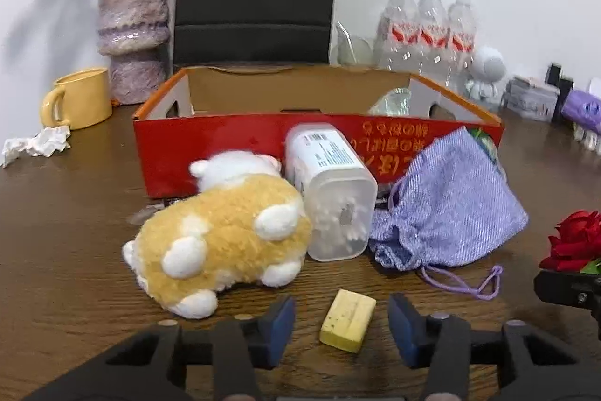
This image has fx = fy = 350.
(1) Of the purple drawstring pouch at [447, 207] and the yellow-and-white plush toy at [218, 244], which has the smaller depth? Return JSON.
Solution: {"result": "yellow-and-white plush toy"}
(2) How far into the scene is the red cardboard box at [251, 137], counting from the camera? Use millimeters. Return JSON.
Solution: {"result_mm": 253}
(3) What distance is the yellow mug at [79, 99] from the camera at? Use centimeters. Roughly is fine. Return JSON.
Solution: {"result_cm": 38}
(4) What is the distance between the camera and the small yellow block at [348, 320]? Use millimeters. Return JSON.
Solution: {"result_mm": 172}
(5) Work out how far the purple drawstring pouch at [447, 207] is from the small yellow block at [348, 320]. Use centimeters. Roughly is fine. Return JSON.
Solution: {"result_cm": 13}
